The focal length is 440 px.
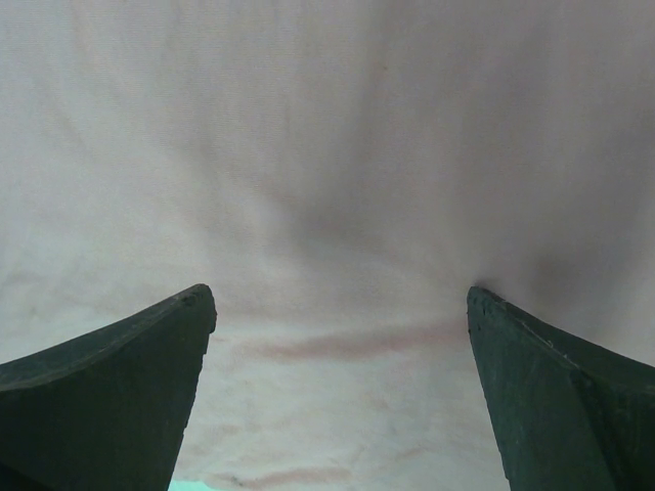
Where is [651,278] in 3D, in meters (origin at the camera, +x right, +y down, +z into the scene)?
(0.095, 0.010, 0.122)

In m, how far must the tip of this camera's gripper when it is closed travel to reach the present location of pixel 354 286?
0.017

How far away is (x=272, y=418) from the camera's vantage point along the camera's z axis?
0.719 feet

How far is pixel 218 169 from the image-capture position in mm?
166

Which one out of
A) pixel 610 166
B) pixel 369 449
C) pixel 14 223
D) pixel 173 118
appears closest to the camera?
pixel 610 166

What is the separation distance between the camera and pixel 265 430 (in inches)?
8.88

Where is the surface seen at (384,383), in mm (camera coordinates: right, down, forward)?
(24, 57, 180)

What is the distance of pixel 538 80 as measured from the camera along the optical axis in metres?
0.112

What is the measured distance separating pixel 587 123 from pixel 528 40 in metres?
0.027

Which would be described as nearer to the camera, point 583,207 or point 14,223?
point 583,207

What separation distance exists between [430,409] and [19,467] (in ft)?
0.468

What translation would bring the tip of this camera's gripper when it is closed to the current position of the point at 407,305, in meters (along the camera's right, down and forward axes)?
(0.024, 0.005, 0.010)

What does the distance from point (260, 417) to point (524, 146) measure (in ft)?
0.583

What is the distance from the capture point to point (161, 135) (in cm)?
17.0

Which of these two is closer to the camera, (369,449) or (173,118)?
(173,118)

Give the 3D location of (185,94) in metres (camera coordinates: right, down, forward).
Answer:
(-0.050, -0.053, 0.158)

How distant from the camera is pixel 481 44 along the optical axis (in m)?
0.114

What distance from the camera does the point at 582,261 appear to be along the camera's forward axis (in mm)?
128

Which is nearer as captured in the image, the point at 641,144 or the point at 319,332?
the point at 641,144

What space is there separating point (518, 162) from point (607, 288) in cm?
4.9

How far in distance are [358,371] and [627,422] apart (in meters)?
0.130

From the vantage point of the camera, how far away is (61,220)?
0.215 meters

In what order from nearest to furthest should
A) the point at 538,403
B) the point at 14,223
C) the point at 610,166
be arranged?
1. the point at 538,403
2. the point at 610,166
3. the point at 14,223

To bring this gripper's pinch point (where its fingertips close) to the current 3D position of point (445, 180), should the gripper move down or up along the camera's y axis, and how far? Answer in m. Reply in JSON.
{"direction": "up", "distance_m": 0.037}

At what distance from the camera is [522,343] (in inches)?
3.94

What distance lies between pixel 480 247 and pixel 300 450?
0.147 metres

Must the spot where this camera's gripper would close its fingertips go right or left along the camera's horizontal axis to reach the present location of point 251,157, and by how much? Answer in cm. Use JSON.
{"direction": "left", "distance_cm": 3.2}
